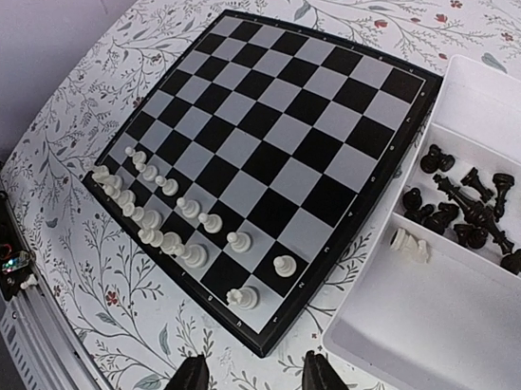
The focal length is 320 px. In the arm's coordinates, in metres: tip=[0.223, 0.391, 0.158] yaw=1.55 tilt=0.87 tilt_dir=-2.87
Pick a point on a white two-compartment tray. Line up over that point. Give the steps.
White two-compartment tray: at (453, 329)
Where the gripper would land: (318, 342)
Offset right in the picture ≈ 0.102 m
Offset up in the picture ≈ -0.003 m
Picture right, in the arm's axes = (cos(yaw), sin(yaw)) = (cos(1.55), sin(1.55)) = (0.021, 1.000)
Picture up, in the arm's axes = (-sin(yaw), cos(yaw)) = (-1.000, 0.021)
Move = offset right × picture right + offset up × picture up = 0.102 × (0.021, 1.000) + (-0.003) × (-1.000, 0.021) = (0.005, 0.102) m
New position = tip + move = (0.223, 0.391) + (0.005, 0.102) = (0.228, 0.493) m
Distance to move = √(0.005² + 0.102²) = 0.102 m
Lined up already (within 0.02 m)? 0.102 ≥ 0.02, so no
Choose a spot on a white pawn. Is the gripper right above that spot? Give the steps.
White pawn: at (240, 241)
Where the gripper would land: (318, 342)
Offset right in the picture ≈ -0.050 m
Offset up in the picture ≈ 0.078 m
Picture right, in the arm's axes = (cos(yaw), sin(yaw)) = (cos(1.55), sin(1.55)) = (0.021, 1.000)
Picture up, in the arm's axes = (-sin(yaw), cos(yaw)) = (-1.000, 0.021)
Move = offset right × picture right + offset up × picture up = -0.050 × (0.021, 1.000) + 0.078 × (-1.000, 0.021) = (-0.079, -0.048) m
New position = tip + move = (0.223, 0.391) + (-0.079, -0.048) = (0.144, 0.343) m
Distance to move = √((-0.079)² + (-0.048)²) = 0.092 m
Lined up (within 0.02 m)? 0.092 ≥ 0.02, so no
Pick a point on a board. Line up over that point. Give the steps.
Board: at (280, 124)
Where the gripper would land: (318, 342)
Offset right in the picture ≈ -0.015 m
Offset up in the picture ≈ 0.181 m
Picture right, in the arm's axes = (cos(yaw), sin(yaw)) = (cos(1.55), sin(1.55)) = (0.021, 1.000)
Picture up, in the arm's axes = (-sin(yaw), cos(yaw)) = (-1.000, 0.021)
Move = offset right × picture right + offset up × picture up = -0.015 × (0.021, 1.000) + 0.181 × (-1.000, 0.021) = (-0.181, -0.011) m
New position = tip + move = (0.223, 0.391) + (-0.181, -0.011) = (0.042, 0.380) m
Distance to move = √((-0.181)² + (-0.011)²) = 0.181 m
Lined up already (within 0.02 m)? 0.181 ≥ 0.02, so no
